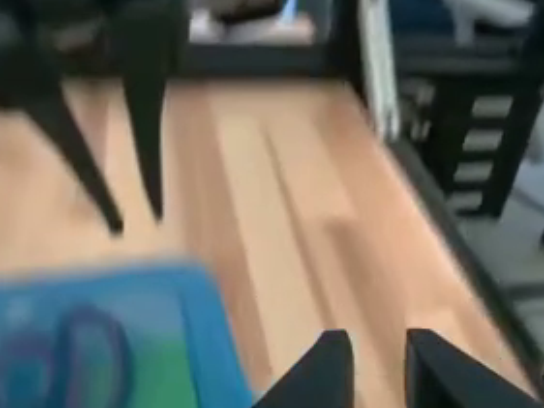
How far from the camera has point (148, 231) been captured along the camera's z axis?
0.434m

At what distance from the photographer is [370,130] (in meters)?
0.574

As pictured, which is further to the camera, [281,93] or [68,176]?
[281,93]

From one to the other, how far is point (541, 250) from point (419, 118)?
1.420m

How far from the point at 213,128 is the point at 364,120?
0.465ft

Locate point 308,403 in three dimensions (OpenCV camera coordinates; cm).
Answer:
(0.5, 2.4, 7.4)

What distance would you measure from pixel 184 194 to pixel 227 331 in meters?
0.148

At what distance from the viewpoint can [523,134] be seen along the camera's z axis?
2.362 feet

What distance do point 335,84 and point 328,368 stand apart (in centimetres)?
58.5

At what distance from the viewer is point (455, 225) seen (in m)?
0.461

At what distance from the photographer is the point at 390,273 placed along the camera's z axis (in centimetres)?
41.1

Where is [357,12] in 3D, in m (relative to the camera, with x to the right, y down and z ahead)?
(0.082, -0.181, 0.605)

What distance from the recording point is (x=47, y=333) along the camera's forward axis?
34.6 cm

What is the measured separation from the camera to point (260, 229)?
0.444 metres

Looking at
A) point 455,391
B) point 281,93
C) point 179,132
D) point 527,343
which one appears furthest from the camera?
point 281,93

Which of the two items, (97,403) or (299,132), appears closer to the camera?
(97,403)

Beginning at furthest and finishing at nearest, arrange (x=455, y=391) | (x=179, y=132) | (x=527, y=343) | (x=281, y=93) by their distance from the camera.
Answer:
(x=281, y=93), (x=179, y=132), (x=527, y=343), (x=455, y=391)

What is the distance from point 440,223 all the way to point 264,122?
194mm

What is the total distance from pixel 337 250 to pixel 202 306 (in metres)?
0.108

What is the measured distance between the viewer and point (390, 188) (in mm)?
498

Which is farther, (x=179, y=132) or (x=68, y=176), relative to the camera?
(x=179, y=132)

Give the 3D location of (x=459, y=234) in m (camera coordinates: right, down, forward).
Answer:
(0.138, 0.023, 0.451)

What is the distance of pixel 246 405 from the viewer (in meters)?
0.308
